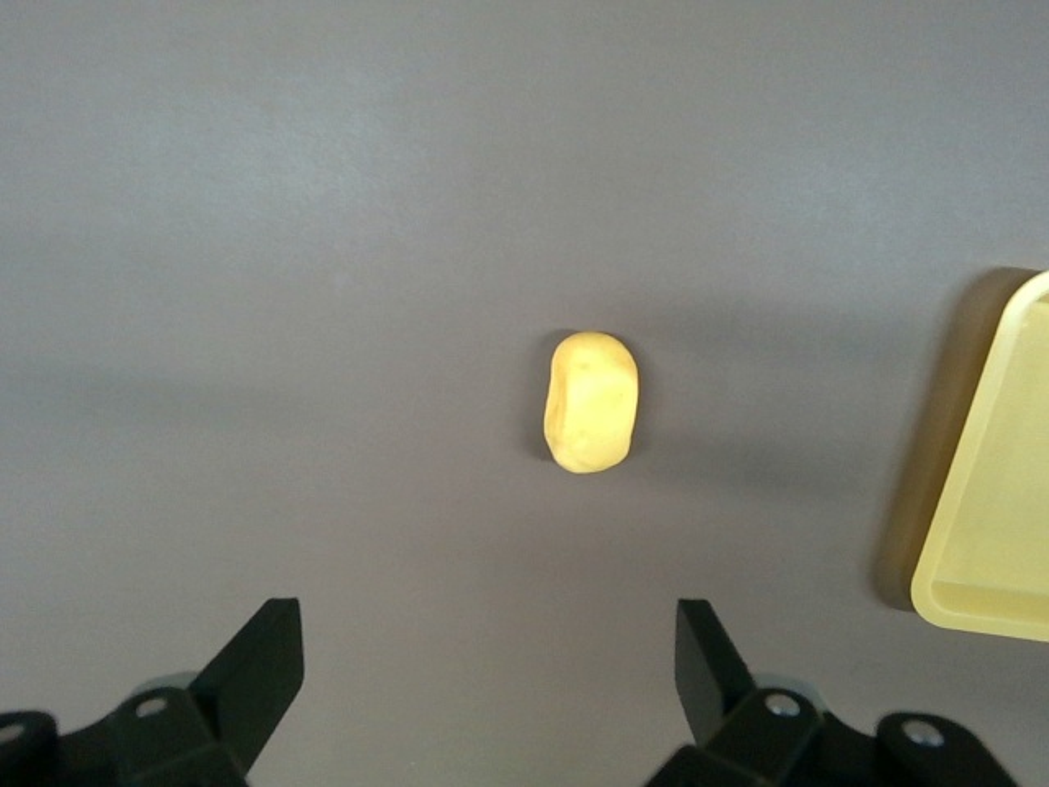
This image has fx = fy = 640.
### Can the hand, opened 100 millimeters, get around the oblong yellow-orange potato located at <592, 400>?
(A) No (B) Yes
(B)

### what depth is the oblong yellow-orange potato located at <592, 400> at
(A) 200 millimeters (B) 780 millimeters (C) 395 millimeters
(C)

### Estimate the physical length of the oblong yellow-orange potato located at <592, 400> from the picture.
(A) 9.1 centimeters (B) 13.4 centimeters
(A)

